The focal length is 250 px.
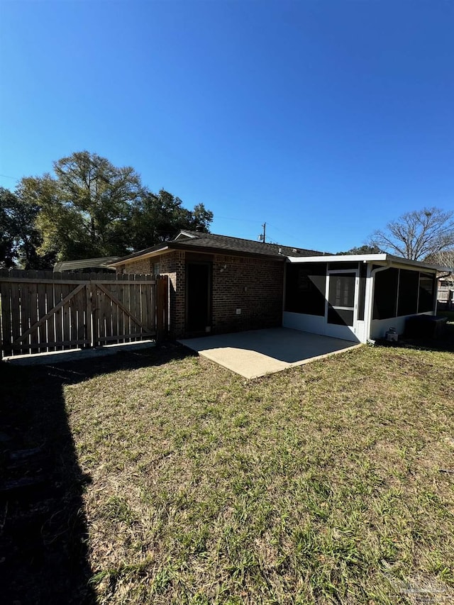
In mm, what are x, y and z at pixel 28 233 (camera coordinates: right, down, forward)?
(-25942, -9003, 33250)

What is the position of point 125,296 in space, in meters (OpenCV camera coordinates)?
(-2.67, -0.17, 6.70)

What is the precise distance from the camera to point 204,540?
1.72m

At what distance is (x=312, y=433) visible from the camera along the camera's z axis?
302 centimetres

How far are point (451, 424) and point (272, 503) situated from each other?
9.34ft

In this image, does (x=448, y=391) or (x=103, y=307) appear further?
(x=103, y=307)

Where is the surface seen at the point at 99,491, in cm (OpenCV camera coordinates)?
(-107, 159, 214)

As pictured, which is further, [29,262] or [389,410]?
[29,262]

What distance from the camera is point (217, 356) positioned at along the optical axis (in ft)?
19.6

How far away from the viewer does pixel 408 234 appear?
2533 centimetres

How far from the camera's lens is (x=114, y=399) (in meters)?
3.88

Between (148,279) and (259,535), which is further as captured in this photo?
(148,279)

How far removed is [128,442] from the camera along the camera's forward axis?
2.81 metres

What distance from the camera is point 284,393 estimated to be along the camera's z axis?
4129 mm

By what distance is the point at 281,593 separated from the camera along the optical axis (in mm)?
1421

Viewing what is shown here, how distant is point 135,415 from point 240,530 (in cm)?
207

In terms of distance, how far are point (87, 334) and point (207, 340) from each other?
10.2ft

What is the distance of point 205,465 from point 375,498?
147 centimetres

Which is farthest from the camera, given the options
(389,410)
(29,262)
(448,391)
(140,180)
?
(29,262)

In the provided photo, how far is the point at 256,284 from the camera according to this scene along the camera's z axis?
912cm

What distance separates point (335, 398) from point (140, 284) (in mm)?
5402

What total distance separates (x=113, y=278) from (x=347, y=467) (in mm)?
6099

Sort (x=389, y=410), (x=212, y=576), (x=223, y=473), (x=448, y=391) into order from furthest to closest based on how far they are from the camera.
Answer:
(x=448, y=391), (x=389, y=410), (x=223, y=473), (x=212, y=576)
